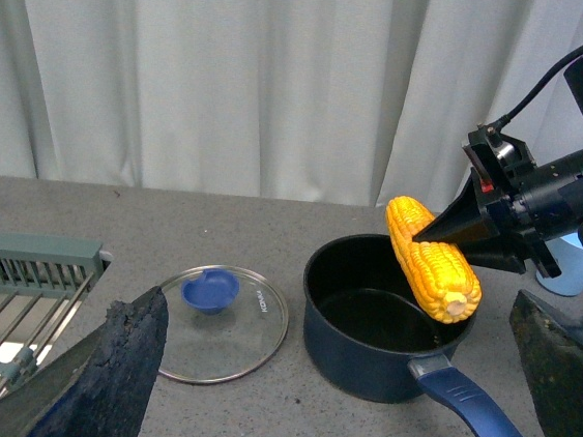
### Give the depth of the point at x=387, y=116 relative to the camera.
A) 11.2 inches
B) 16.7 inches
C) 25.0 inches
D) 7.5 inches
C) 25.0 inches

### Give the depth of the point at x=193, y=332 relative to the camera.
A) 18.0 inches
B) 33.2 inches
A) 18.0 inches

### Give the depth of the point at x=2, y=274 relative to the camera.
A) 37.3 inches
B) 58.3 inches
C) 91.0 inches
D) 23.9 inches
D) 23.9 inches

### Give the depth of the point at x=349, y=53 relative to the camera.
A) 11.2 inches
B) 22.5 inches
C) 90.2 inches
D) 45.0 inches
B) 22.5 inches

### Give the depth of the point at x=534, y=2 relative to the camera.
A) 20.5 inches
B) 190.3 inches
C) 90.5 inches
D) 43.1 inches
A) 20.5 inches

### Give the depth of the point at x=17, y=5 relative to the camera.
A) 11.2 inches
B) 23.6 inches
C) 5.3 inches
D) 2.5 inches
B) 23.6 inches

